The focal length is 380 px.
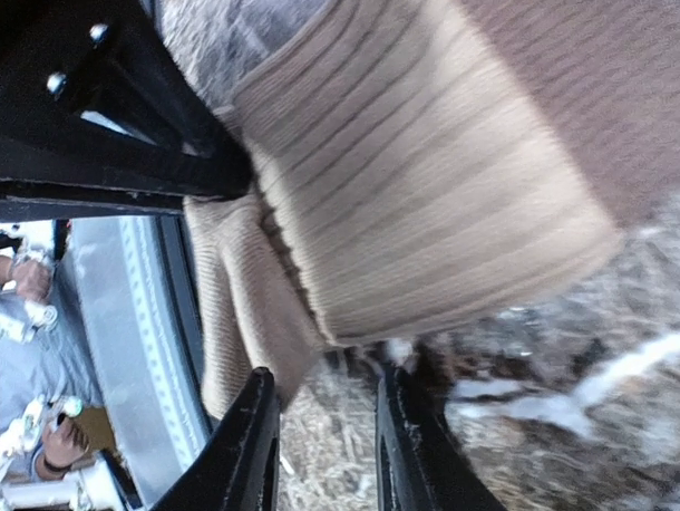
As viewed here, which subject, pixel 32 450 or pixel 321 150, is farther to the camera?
pixel 32 450

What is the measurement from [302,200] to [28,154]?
6.8 centimetres

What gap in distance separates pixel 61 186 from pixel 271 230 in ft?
0.197

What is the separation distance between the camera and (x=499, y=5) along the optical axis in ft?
0.197

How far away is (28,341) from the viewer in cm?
68.9

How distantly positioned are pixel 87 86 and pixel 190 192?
0.164ft

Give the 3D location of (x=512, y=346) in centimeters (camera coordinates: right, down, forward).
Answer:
(3.4, 1.8, 6.9)

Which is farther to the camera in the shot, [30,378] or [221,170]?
[30,378]

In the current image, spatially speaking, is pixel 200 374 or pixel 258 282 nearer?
pixel 258 282

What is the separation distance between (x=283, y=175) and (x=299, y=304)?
36 mm

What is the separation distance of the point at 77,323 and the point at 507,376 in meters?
0.949

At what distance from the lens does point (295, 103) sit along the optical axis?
0.323 feet

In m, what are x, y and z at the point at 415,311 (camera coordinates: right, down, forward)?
(0.017, 0.012, 0.083)

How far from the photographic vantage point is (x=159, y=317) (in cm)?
20.3

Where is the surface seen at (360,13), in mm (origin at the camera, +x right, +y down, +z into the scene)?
(6, -61, 83)

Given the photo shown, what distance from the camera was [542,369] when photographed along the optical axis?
0.213 ft

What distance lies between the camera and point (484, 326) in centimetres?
7.3

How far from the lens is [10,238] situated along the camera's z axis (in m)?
0.716

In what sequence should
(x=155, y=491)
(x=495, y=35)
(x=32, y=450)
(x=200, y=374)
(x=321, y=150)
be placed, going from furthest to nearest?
1. (x=32, y=450)
2. (x=155, y=491)
3. (x=200, y=374)
4. (x=321, y=150)
5. (x=495, y=35)

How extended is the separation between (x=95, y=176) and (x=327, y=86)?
6.2 centimetres

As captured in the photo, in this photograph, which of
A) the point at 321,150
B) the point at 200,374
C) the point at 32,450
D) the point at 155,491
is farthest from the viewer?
the point at 32,450

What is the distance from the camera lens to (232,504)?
4.2cm

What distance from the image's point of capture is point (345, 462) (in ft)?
0.358
